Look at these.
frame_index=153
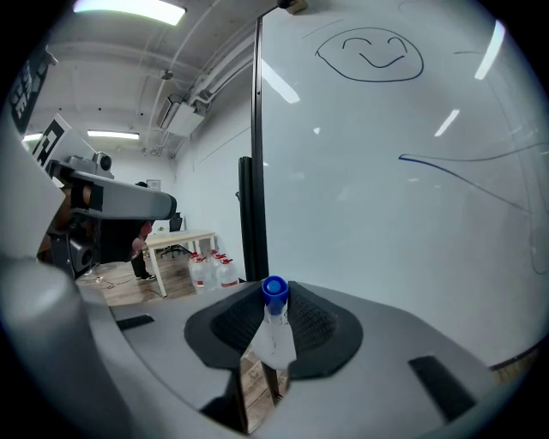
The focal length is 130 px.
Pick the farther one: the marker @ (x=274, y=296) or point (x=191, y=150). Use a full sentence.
Comparing the marker @ (x=274, y=296) with point (x=191, y=150), the object at greater depth is point (x=191, y=150).
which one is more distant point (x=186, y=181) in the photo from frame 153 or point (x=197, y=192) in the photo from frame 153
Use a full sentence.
Seen from the camera, of point (x=186, y=181) in the photo from frame 153 and point (x=197, y=192) in the photo from frame 153 the further one is point (x=186, y=181) in the photo from frame 153.
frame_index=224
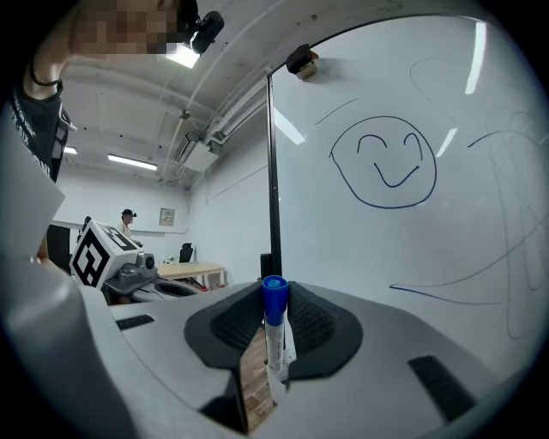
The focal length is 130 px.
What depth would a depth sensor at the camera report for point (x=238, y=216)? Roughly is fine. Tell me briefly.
From the lens, point (x=238, y=216) is about 6 feet away.
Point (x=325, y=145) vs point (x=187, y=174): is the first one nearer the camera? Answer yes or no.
Yes.
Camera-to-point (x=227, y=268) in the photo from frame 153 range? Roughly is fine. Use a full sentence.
The z-distance from the camera to point (x=227, y=268) in the photo from frame 153 is 5 feet.
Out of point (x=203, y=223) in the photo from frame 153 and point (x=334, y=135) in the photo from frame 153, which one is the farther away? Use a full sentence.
For point (x=203, y=223) in the photo from frame 153 versus point (x=334, y=135) in the photo from frame 153, the deeper object is point (x=203, y=223) in the photo from frame 153.
